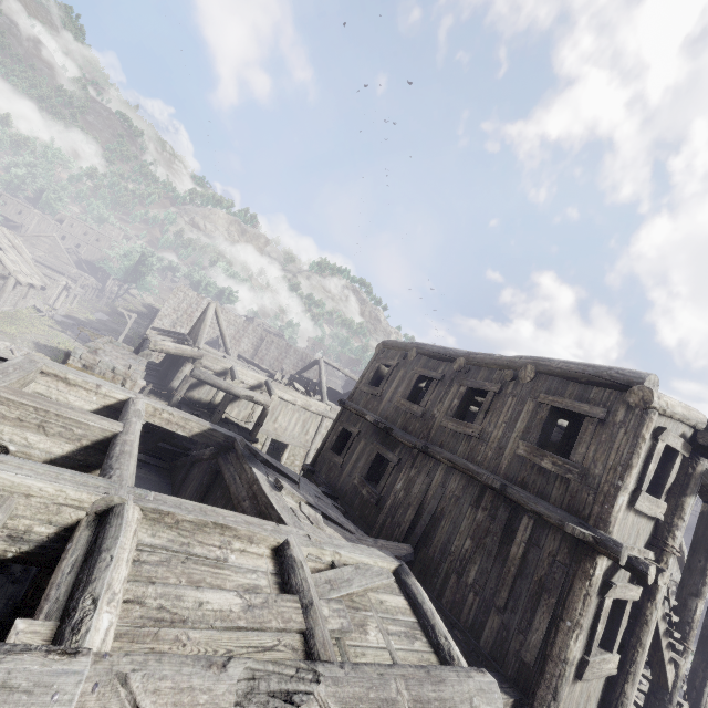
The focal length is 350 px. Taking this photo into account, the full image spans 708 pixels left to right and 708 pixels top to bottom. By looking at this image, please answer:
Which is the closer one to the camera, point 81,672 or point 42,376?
point 81,672

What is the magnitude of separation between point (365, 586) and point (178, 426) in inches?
225

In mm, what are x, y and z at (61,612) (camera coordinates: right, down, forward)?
(-2355, 2079, 2850)

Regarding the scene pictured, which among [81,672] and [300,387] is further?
[300,387]

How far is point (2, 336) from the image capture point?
2533 centimetres

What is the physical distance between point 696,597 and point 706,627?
7.81 ft

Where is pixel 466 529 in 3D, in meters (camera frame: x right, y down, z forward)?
(2.37, 3.71, 7.48)

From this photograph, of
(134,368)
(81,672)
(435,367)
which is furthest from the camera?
(134,368)

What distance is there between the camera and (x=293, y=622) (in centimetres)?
378

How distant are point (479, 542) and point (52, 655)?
6900mm

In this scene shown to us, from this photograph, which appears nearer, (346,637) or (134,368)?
(346,637)

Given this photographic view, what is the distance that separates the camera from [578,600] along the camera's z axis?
5543mm

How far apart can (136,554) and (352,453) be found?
28.3 ft

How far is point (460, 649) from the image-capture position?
639cm

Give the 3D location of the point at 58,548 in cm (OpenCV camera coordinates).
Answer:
(-304, 199, 363)

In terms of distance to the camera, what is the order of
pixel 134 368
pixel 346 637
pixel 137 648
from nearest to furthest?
1. pixel 137 648
2. pixel 346 637
3. pixel 134 368

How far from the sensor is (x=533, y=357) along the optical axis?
8305mm

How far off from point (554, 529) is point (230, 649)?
5.56m

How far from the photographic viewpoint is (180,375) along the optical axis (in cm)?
1989

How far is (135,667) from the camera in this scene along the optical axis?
238cm

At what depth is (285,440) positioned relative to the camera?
23.2 m

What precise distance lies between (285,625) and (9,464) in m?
3.26

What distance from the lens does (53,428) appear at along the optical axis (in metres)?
5.29
